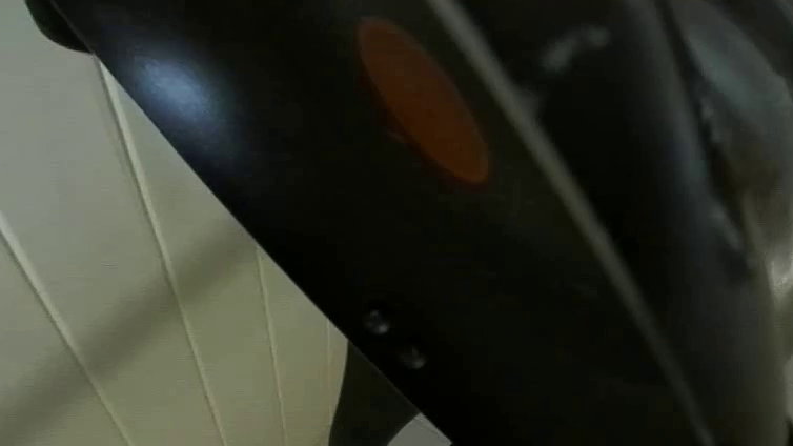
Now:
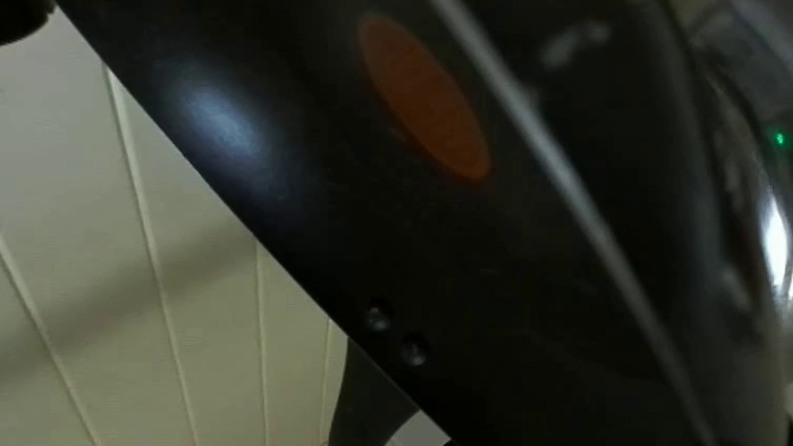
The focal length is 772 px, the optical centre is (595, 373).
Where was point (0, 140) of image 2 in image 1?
out of view
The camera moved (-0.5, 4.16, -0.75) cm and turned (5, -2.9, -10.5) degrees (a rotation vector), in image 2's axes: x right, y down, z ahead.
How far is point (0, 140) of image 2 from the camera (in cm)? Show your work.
In image 1: out of view, so can't triangulate
Depth by eye ≈ 38.9 cm
